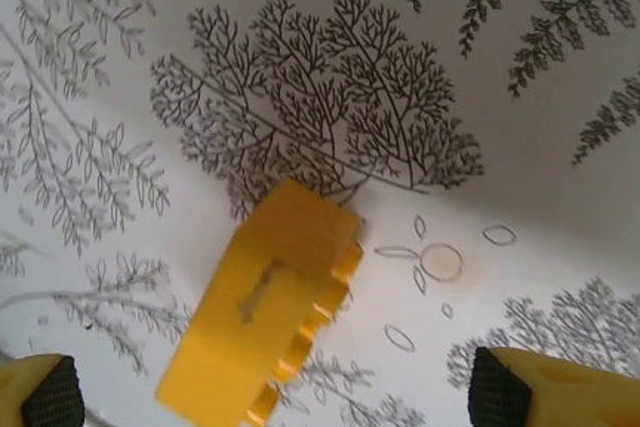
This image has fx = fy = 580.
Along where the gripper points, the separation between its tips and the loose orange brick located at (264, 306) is 1.7 centimeters.
